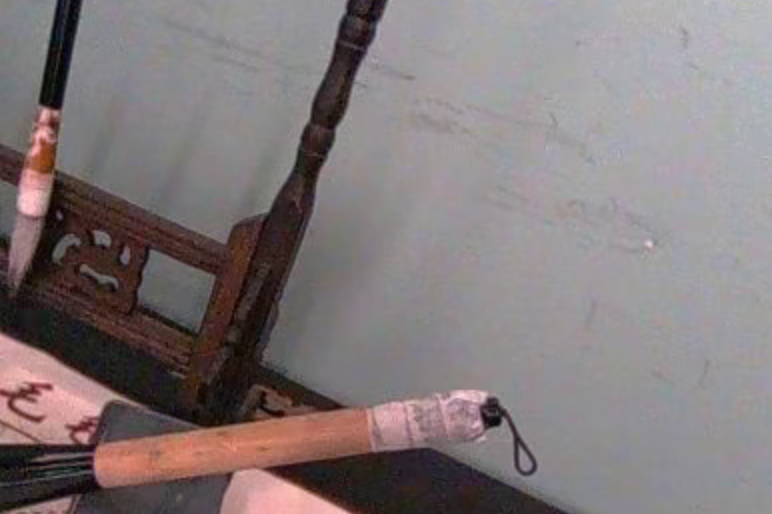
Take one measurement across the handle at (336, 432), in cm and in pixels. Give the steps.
Physical span ≈ 11.2 cm
Edge pixels: (95, 465), (486, 413)
Span in the image = √((486 − 95)² + (465 − 413)²) = 394 px
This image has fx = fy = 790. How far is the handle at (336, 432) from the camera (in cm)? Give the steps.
Depth = focal length × physical span / span in the image = 790 × 11.2 / 394 = 22.5 cm
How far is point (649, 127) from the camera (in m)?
0.365
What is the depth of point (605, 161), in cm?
37.5
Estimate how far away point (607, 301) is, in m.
0.398
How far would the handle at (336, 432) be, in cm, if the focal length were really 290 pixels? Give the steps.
Depth = focal length × physical span / span in the image = 290 × 11.2 / 394 = 8.2 cm
